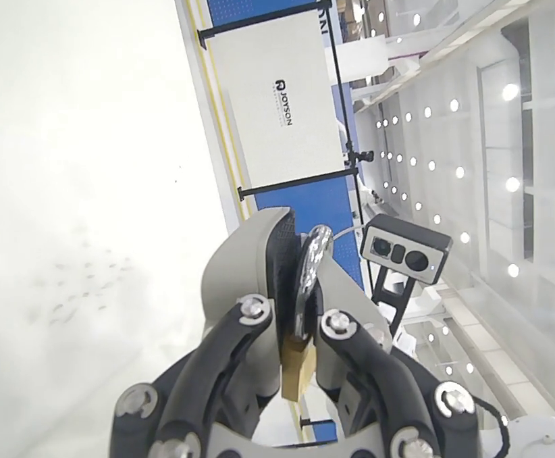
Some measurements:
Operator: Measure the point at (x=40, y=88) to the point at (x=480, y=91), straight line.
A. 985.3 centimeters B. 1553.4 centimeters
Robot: A. 985.3 centimeters
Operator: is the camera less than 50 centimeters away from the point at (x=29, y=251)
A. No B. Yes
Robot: B. Yes
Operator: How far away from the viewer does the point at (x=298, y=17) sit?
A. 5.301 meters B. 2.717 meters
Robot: B. 2.717 meters
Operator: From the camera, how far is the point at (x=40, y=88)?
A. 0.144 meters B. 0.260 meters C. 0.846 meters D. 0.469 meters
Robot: B. 0.260 meters
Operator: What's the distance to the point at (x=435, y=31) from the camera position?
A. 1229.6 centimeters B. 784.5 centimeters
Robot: B. 784.5 centimeters
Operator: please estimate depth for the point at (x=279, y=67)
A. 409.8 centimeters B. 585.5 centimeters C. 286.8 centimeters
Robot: C. 286.8 centimeters
